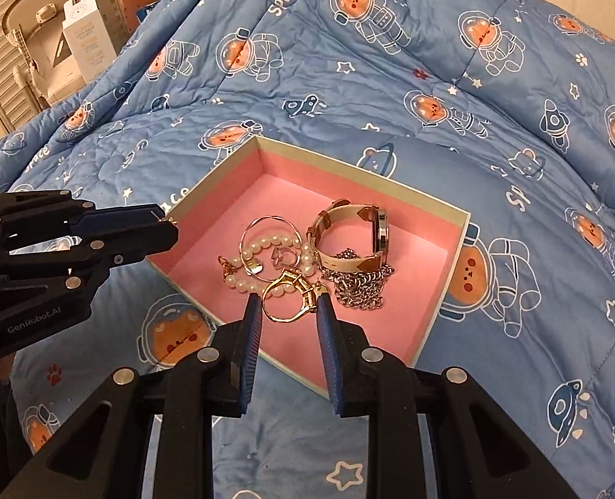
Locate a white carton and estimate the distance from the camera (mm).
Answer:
[87, 41], 401 mm

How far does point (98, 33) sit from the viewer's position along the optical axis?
405 mm

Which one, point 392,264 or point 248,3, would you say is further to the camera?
point 248,3

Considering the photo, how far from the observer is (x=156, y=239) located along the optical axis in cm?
13.7

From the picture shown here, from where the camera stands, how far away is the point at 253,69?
1.164 ft

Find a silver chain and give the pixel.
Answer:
(358,287)

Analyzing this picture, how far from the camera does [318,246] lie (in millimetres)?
230

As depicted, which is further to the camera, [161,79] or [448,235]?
[161,79]

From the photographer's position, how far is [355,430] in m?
0.151

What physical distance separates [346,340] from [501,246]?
183 mm

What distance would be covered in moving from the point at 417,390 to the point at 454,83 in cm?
40.5

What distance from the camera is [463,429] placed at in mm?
51

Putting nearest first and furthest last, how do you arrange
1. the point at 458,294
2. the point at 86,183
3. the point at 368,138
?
the point at 458,294, the point at 368,138, the point at 86,183

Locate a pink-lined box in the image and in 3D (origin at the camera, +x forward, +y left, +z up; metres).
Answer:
(223,234), at (0.244, 0.074, 0.013)

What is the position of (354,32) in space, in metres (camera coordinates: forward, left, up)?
(0.317, -0.075, 0.311)

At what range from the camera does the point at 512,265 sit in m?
0.187

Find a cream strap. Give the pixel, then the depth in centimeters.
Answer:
(350, 230), 23.5 centimeters

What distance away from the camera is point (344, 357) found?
8.5 cm

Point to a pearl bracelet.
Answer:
[261,244]

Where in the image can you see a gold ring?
(290, 301)

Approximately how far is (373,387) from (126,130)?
0.499 metres

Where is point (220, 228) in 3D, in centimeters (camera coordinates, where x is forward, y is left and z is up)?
(24.7, 7.8, 1.9)

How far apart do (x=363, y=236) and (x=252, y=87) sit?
0.294 meters
